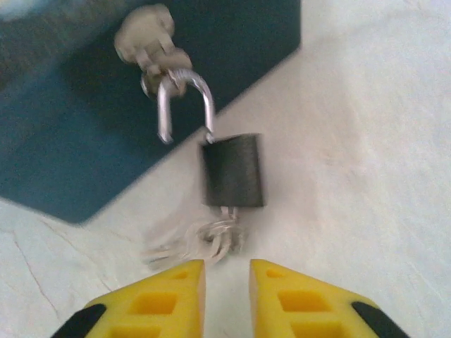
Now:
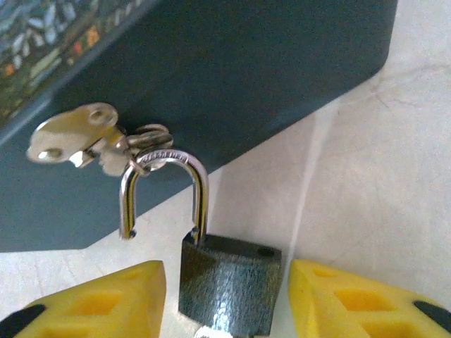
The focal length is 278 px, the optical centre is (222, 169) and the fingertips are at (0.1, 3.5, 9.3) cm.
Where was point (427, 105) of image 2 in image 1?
[326, 68]
